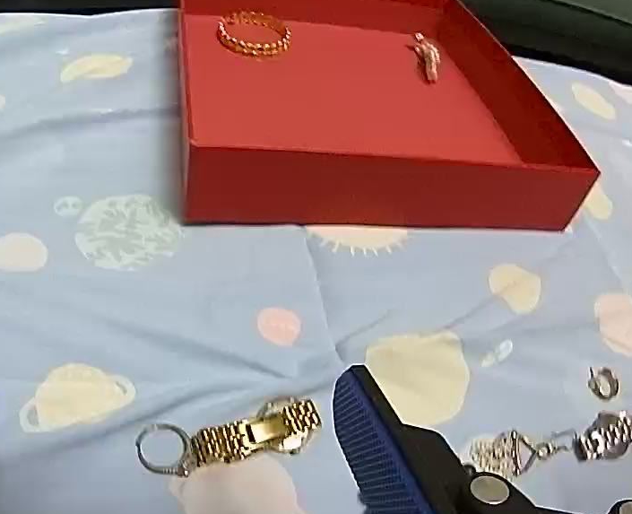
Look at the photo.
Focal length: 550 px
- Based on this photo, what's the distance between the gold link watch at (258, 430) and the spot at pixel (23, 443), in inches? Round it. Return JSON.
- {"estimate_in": 3}
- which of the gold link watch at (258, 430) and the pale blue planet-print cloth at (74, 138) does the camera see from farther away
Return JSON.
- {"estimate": "pale blue planet-print cloth"}
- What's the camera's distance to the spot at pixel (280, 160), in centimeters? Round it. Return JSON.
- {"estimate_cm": 24}
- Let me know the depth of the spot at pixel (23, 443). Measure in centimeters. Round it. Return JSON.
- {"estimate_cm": 17}
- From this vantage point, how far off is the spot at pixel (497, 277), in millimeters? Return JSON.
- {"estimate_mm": 291}
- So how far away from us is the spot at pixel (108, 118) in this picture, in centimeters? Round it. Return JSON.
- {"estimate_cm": 30}
